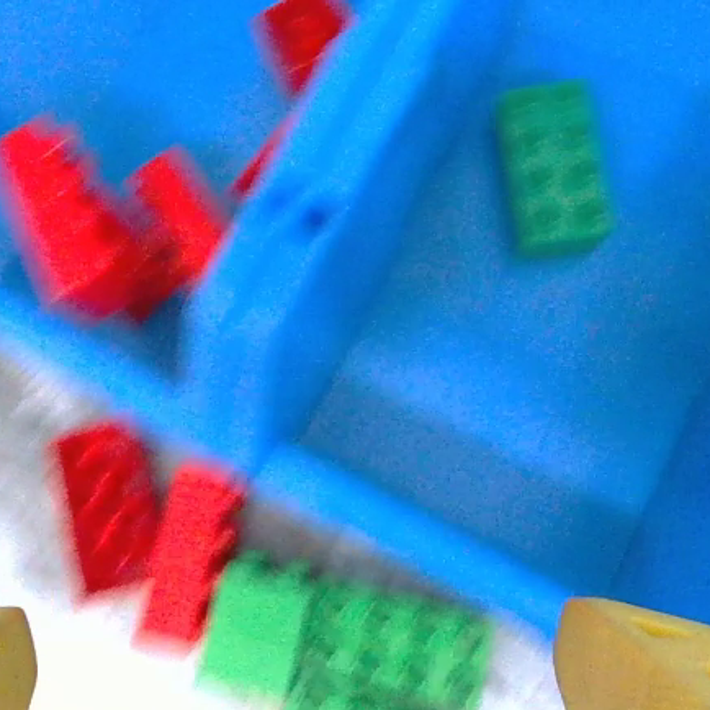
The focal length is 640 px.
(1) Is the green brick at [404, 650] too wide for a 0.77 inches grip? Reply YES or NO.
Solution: YES
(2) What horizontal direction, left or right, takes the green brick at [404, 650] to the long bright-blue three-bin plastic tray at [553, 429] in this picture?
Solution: Right
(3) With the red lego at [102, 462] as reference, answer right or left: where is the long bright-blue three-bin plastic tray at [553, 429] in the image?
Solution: Right
